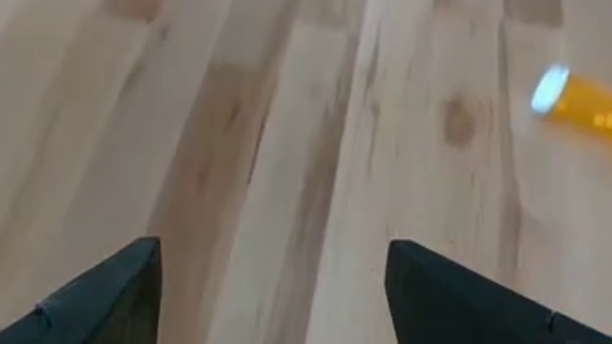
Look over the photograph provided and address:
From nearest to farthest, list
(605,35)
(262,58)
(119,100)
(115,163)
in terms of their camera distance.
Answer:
(115,163) → (119,100) → (262,58) → (605,35)

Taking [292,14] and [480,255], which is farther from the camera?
[292,14]

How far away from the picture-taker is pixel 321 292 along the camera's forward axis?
11.17 inches

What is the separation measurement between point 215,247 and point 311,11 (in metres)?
0.18

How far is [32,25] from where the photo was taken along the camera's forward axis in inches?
13.64

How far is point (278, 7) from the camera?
38.3 cm

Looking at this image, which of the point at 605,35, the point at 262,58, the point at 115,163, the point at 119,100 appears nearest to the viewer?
the point at 115,163

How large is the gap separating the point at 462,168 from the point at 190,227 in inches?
6.22

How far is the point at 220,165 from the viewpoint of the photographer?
0.31 m

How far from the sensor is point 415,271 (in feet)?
0.31

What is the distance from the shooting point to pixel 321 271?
0.29 m

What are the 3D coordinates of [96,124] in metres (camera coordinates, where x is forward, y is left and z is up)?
(0.314, 0.121, 0.027)

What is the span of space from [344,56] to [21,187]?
0.21m

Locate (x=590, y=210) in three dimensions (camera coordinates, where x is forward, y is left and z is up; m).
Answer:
(0.332, -0.155, -0.021)

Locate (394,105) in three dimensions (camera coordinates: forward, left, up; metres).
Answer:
(0.352, -0.052, 0.040)

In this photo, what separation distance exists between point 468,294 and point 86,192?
250mm

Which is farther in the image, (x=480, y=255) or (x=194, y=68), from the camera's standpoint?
(x=194, y=68)

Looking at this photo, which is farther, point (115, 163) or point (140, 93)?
point (140, 93)

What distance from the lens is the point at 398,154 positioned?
33.4 centimetres

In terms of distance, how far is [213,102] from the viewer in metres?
0.33

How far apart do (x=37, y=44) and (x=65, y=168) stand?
97mm

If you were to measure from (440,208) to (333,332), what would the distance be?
9.3 centimetres

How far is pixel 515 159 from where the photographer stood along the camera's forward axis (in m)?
0.34
